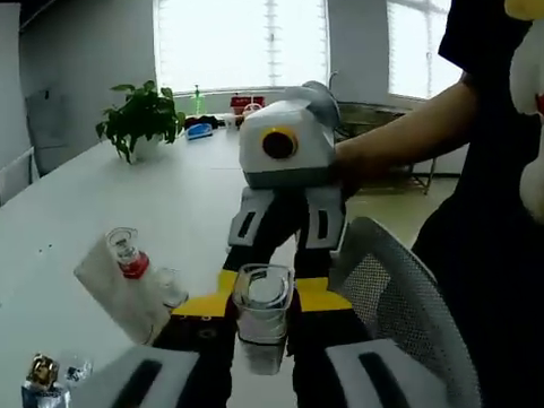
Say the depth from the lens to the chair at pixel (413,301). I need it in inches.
7.7 in.
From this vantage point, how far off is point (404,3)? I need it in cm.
160.0 cm.
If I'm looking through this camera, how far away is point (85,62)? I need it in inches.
70.3 in.
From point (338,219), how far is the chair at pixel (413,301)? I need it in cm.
13.3 cm.
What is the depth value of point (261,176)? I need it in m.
0.197 m.
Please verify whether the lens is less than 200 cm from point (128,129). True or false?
True.
